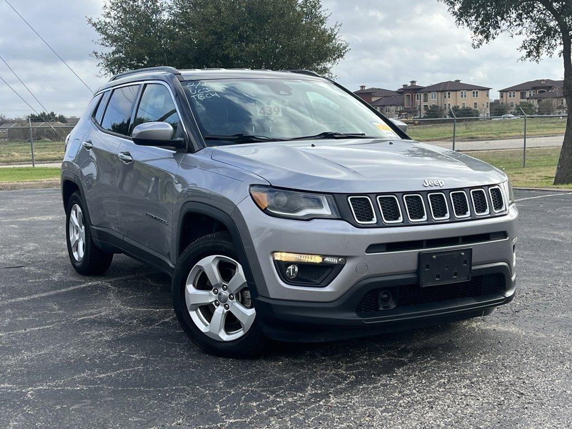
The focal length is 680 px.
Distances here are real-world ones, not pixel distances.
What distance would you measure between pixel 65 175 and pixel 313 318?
3971 millimetres

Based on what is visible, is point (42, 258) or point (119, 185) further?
point (42, 258)

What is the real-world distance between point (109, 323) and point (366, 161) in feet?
7.67

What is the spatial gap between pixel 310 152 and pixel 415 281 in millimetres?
1084

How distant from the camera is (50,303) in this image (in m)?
5.67

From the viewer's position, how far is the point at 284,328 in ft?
12.3

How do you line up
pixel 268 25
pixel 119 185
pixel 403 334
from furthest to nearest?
1. pixel 268 25
2. pixel 119 185
3. pixel 403 334

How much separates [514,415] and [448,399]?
34 cm

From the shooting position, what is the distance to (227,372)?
13.0 ft

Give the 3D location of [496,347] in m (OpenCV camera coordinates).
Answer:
(1.35, 0.85, 4.33)

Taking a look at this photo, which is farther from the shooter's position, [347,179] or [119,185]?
[119,185]

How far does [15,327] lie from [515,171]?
17074 millimetres

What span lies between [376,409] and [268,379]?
70cm

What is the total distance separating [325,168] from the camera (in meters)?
3.87

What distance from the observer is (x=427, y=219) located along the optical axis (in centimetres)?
371

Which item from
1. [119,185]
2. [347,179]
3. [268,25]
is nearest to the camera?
[347,179]

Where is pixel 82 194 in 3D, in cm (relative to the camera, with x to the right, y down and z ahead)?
(-188, -19, 629)

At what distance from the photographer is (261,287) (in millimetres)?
3750

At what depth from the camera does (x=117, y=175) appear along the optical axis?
18.0ft

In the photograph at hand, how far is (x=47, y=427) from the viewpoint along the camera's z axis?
10.9 feet

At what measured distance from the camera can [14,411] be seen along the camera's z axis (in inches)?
137

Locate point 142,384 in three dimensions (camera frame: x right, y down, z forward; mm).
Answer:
(-809, 957, 3814)

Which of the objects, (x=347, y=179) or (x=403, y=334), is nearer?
(x=347, y=179)
